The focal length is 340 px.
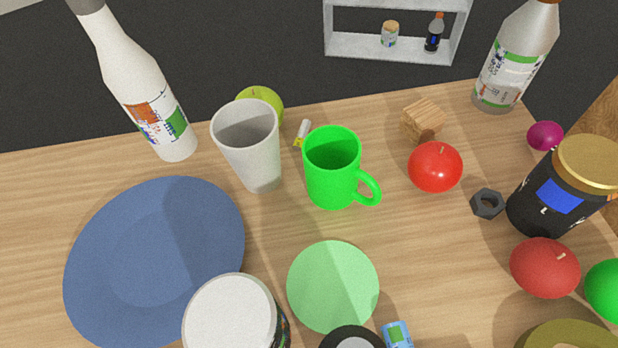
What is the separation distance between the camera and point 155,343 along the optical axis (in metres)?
0.341

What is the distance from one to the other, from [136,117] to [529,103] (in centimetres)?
148.5

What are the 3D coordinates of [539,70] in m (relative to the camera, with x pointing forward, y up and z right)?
(1.475, 0.450, 1.003)

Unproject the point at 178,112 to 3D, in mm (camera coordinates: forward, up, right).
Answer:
(439, 79, -169)

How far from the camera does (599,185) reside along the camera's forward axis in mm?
289

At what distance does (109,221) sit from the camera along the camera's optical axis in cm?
42.4

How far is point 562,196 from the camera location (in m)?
0.315

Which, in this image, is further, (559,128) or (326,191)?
(559,128)

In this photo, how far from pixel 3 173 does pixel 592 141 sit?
0.731 metres

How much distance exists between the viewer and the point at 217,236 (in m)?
0.406

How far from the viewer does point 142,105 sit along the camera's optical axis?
0.391 metres

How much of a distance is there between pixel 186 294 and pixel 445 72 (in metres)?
1.480

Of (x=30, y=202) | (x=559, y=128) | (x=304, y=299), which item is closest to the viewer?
(x=304, y=299)

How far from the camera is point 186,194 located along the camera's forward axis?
0.439 metres

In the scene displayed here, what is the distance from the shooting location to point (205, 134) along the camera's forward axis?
508mm

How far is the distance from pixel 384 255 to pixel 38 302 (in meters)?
0.400

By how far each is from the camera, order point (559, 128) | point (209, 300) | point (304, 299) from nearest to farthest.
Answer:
point (209, 300), point (304, 299), point (559, 128)

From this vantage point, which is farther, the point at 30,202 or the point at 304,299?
the point at 30,202

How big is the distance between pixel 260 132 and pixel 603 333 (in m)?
0.402

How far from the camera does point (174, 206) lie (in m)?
0.437

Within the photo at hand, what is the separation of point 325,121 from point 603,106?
0.544 metres

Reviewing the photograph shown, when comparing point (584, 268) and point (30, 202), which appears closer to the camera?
point (584, 268)

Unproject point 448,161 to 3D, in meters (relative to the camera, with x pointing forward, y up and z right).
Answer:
(0.384, 0.014, 0.159)
